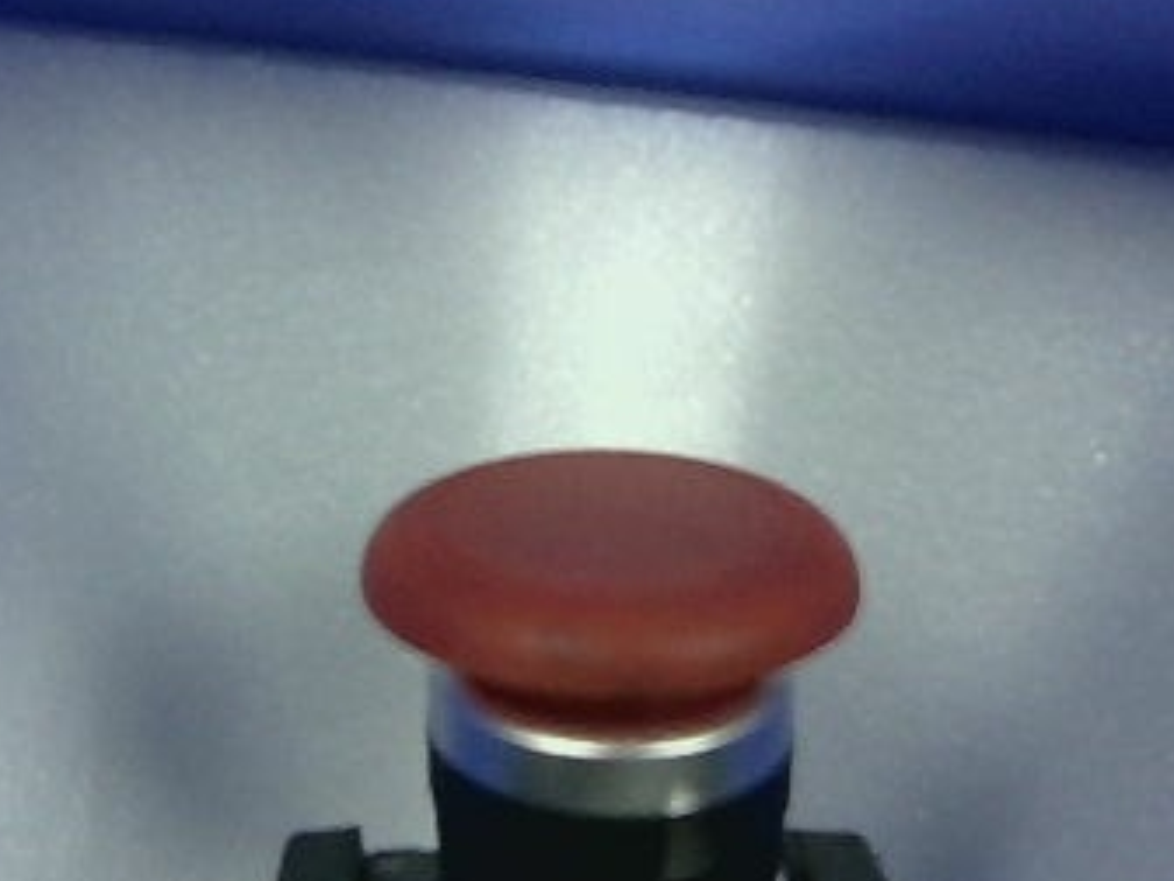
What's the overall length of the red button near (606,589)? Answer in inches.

1.6 in

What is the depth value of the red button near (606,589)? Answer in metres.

0.129 m

